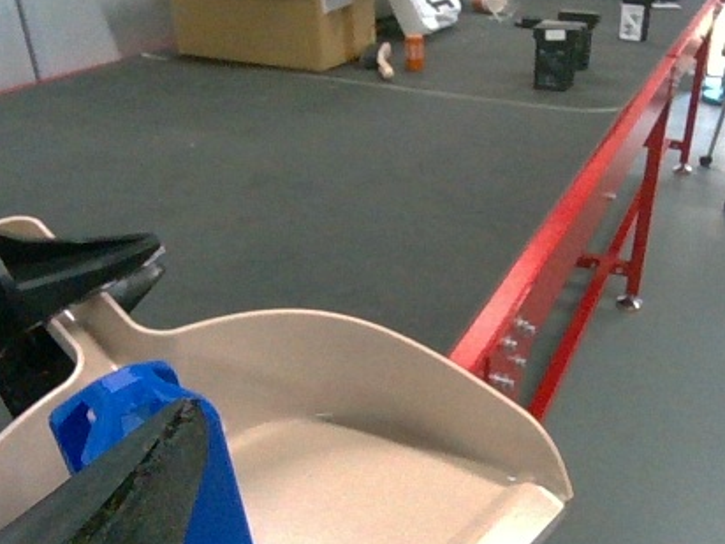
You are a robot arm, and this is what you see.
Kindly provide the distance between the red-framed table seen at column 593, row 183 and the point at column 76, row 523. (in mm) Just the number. 997
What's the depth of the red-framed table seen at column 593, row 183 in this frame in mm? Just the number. 991
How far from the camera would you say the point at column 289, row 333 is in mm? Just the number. 338
